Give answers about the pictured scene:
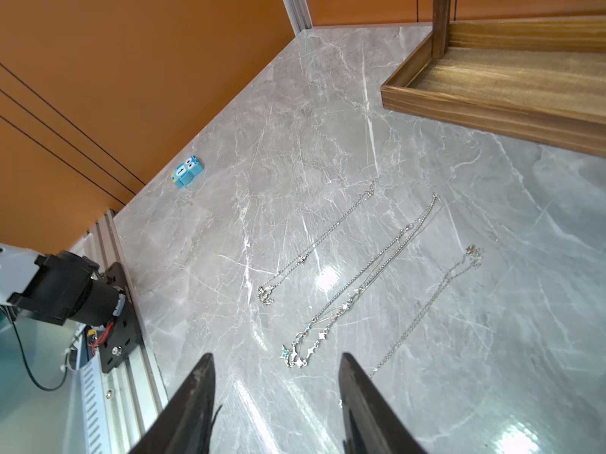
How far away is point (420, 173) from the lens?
1.135 feet

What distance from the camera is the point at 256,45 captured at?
68.9 cm

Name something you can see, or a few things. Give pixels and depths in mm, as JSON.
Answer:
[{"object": "grey marble floor", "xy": [551, 236], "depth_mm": 262}]

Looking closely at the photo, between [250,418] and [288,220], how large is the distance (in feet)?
0.759

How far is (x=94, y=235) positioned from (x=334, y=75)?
0.669 meters

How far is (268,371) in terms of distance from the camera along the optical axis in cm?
28.6

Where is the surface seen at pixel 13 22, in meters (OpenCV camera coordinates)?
(-0.514, -0.339, 0.392)

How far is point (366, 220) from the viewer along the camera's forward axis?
1.111ft

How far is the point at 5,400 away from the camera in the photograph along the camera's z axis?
0.414m

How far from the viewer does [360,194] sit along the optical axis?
14.23 inches

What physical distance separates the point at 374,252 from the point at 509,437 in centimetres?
17.1

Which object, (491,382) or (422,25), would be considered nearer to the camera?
(491,382)

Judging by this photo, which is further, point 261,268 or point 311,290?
point 261,268

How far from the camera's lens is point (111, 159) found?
1.890 feet

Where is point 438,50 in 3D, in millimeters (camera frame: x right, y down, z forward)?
(216, -267, 431)

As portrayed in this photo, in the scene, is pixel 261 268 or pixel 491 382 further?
pixel 261 268

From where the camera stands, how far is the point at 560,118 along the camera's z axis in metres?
0.282

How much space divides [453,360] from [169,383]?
32.5cm
